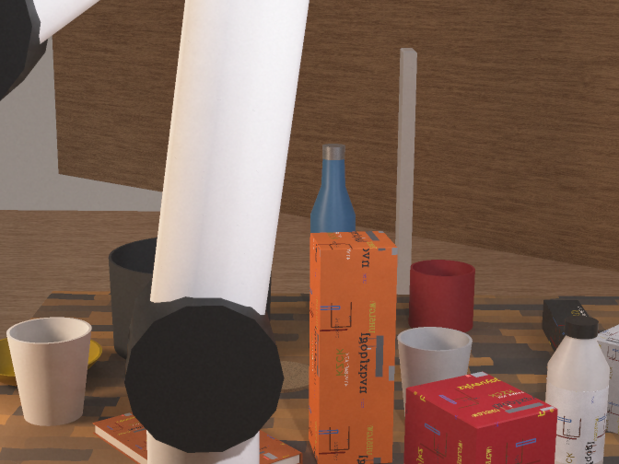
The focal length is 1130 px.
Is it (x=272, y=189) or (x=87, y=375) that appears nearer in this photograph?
(x=272, y=189)

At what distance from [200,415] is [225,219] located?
13.7 centimetres

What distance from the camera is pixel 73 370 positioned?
1146 millimetres

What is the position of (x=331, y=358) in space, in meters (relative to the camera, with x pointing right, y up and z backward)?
(0.020, -0.117, -1.045)

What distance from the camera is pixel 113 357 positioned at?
4.450 feet

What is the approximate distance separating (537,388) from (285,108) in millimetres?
626

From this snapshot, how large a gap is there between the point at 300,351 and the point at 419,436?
672 mm

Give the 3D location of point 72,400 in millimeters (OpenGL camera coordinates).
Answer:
(-245, -173, -1158)

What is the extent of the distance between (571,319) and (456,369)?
0.132 m

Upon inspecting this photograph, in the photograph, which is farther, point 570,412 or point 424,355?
point 424,355

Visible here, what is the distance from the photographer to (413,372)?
3.675 ft

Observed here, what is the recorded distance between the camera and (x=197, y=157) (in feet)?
2.496

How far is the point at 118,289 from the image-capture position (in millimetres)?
1335

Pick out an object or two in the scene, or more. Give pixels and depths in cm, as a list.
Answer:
- cup (51, 367): 113.2 cm
- bottle (578, 393): 102.9 cm
- mug (441, 295): 143.7 cm

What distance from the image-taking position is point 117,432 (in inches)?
43.86

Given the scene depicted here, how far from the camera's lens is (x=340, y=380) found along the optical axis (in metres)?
1.051

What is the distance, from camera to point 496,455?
2.218 feet

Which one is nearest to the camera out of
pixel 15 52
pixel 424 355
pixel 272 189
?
pixel 15 52
